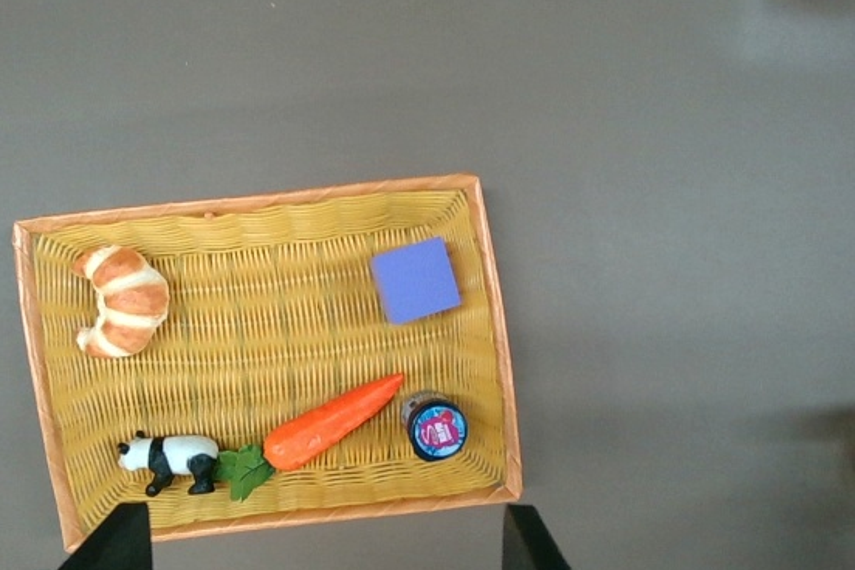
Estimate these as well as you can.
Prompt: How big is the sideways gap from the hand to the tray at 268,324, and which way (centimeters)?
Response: left: 8.0

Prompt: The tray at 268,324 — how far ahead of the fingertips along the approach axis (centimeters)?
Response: 40.2

